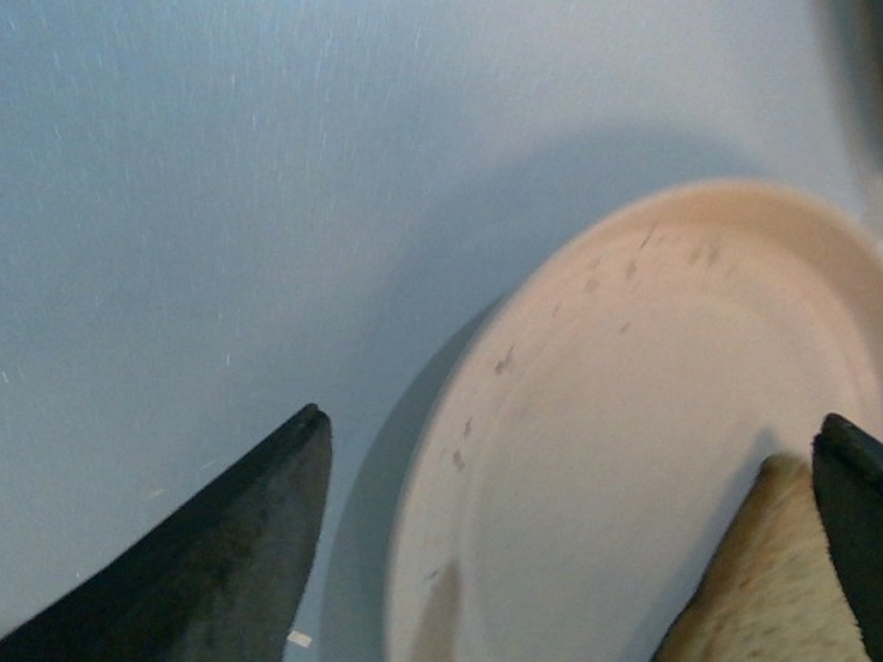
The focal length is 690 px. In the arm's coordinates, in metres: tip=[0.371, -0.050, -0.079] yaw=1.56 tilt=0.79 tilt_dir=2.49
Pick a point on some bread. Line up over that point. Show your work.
Bread: pixel (767, 621)
Where the gripper would land: (362, 391)
Gap right in the image ≈ 0.124 m
Gap up in the image ≈ -0.073 m
Image right, in the arm's axes = (cos(yaw), sin(yaw)) = (cos(1.56), sin(1.56)) = (0.011, 1.000)
Image up, in the arm's axes = (-sin(yaw), cos(yaw)) = (-1.000, 0.011)
Move = gap right × image right + gap up × image up = 0.124 × (0.011, 1.000) + (-0.073) × (-1.000, 0.011) = (0.074, 0.123) m
New position = tip + move = (0.371, -0.050) + (0.074, 0.123) = (0.445, 0.073) m
Length of the move = √(0.074² + 0.123²) = 0.144 m
Already lined up (within 0.02 m)? 0.144 ≥ 0.02, so no
